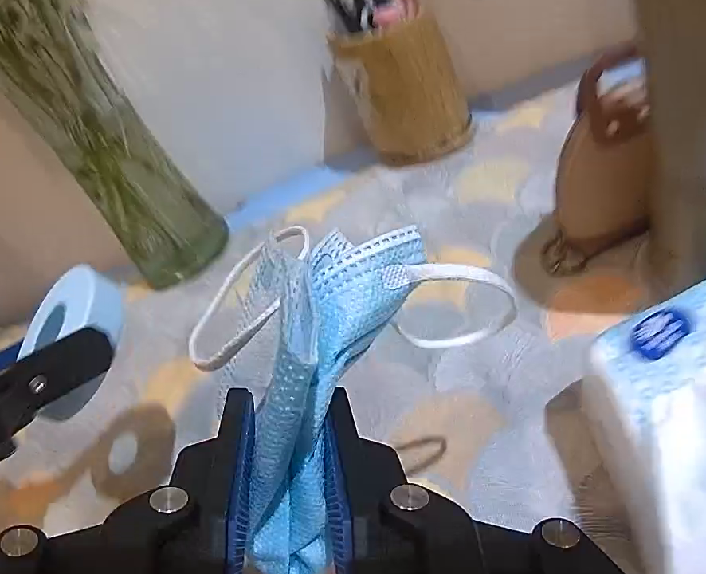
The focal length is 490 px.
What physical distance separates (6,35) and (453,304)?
36.4cm

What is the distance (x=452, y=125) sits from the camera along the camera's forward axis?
0.381m

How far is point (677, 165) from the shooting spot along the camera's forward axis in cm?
17.5

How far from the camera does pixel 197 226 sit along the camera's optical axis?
41.7cm

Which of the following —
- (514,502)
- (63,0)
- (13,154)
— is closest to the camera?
(514,502)

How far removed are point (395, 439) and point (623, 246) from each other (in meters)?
0.167

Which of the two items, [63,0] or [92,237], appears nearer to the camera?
[63,0]

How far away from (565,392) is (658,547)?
104 mm

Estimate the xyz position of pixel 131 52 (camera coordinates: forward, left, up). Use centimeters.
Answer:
(36.9, 18.9, 20.9)

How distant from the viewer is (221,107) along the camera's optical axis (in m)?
0.422

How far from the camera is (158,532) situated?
6.6 cm

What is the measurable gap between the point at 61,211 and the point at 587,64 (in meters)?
0.571

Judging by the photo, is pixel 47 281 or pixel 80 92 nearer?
pixel 80 92

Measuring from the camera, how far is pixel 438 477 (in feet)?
0.680

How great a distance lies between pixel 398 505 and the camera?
7.7 centimetres

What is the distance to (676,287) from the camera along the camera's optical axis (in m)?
0.212

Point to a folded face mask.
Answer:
(315, 343)

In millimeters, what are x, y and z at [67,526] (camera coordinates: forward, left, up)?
(250, 176, -157)
